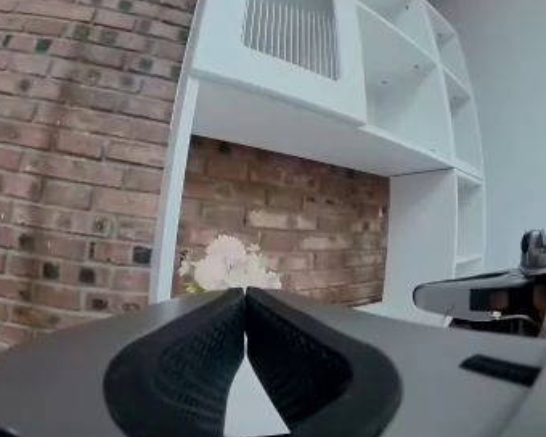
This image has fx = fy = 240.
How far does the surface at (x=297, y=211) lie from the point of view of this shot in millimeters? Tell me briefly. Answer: The surface at (x=297, y=211) sits 722mm from the camera.
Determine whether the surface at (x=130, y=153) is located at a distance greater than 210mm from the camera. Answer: Yes
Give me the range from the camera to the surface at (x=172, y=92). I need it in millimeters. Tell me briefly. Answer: Relative to the camera, the surface at (x=172, y=92) sits at a depth of 519mm.
